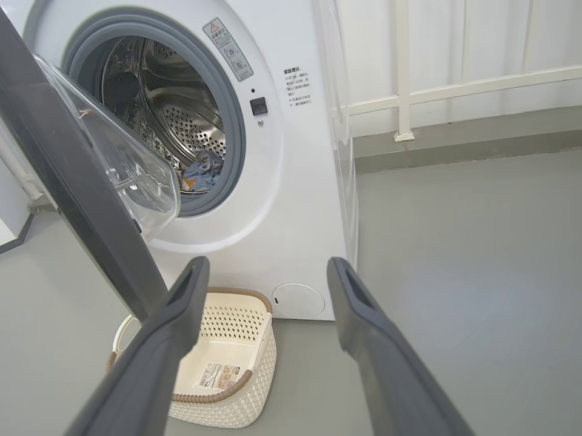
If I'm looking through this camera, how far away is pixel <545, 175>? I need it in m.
0.958
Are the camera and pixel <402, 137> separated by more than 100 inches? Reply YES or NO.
NO
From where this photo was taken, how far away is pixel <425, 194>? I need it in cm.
100.1
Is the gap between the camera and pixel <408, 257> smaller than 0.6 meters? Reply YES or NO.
NO
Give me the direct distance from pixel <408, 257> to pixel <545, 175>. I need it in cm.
57.4
